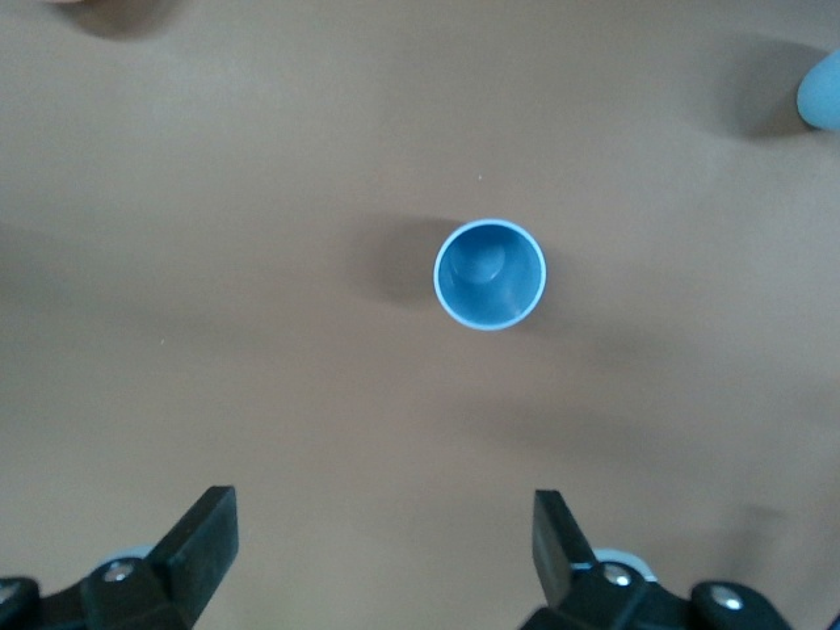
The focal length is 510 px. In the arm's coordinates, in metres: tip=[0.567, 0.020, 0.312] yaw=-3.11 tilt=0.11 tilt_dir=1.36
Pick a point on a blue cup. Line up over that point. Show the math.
Blue cup: at (491, 263)
Going straight down, the gripper lands at: (416, 307)
Error right in the picture ≈ 0.068 m
Error up in the picture ≈ 0.041 m
Picture right, in the arm's axes = (cos(yaw), sin(yaw)) = (cos(-3.11), sin(-3.11)) = (-1.000, -0.032)
Picture up, in the arm's axes = (-sin(yaw), cos(yaw)) = (0.032, -1.000)
Move = error right * picture right + error up * picture up = 0.068 * (-1.000, -0.032) + 0.041 * (0.032, -1.000) = (-0.067, -0.043) m
Goal = tip + move = (0.567, 0.020) + (-0.067, -0.043) = (0.500, -0.023) m
Length of the move = sqrt((-0.067)^2 + (-0.043)^2) = 0.080 m
Already lined up (within 0.02 m)? 0.080 >= 0.02, so no
